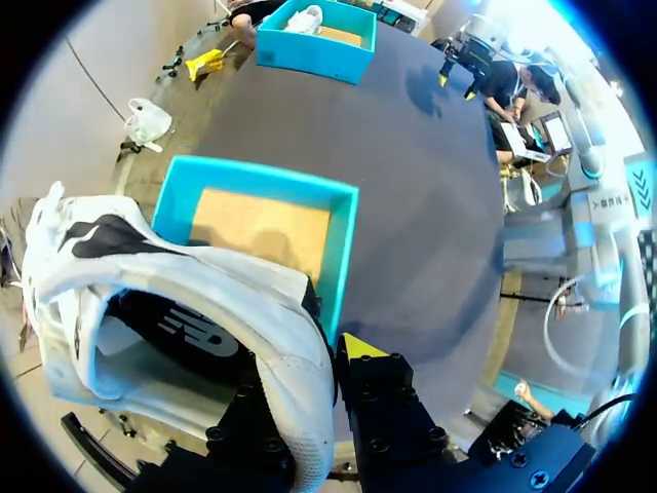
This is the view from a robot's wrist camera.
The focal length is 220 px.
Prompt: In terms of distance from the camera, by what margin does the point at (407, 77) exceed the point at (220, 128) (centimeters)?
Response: 14.2 cm

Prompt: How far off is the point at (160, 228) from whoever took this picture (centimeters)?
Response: 26.6 cm

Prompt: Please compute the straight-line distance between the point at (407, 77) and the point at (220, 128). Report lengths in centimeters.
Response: 64.2 cm

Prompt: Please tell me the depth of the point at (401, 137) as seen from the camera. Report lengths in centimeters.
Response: 51.2 cm

